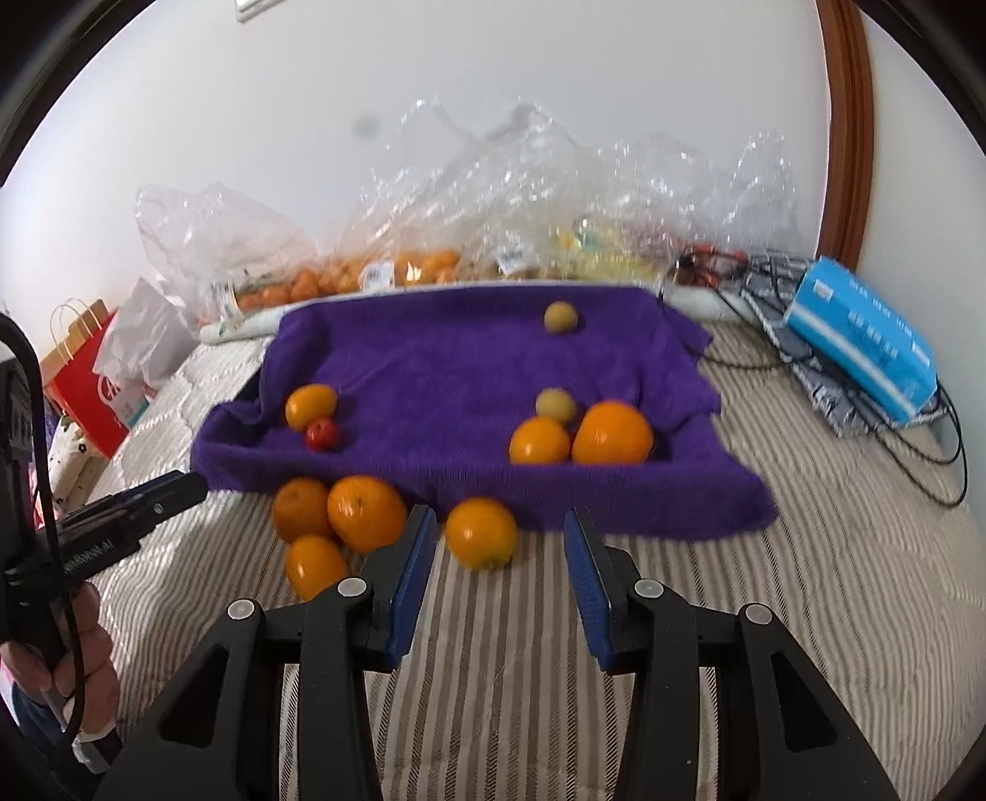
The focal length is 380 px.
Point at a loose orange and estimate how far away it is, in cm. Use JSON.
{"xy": [481, 533], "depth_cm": 16.5}
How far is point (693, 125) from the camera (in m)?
0.32
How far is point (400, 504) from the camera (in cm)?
18.2
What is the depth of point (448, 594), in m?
0.17
